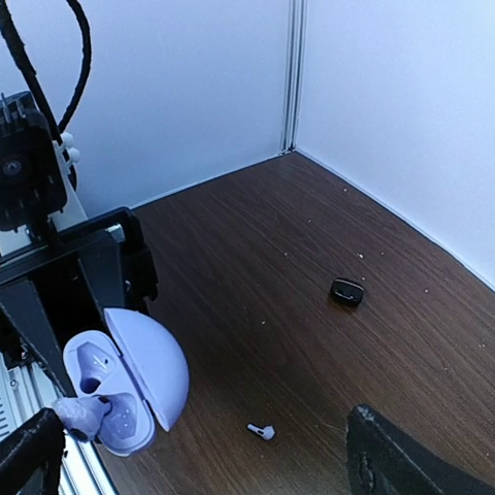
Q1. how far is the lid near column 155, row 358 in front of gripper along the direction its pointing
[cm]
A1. 2.0 cm.

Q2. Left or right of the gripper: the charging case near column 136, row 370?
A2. Left.

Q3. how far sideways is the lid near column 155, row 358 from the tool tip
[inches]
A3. Left 0.6 in.

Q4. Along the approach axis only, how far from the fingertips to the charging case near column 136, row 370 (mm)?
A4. 22 mm.

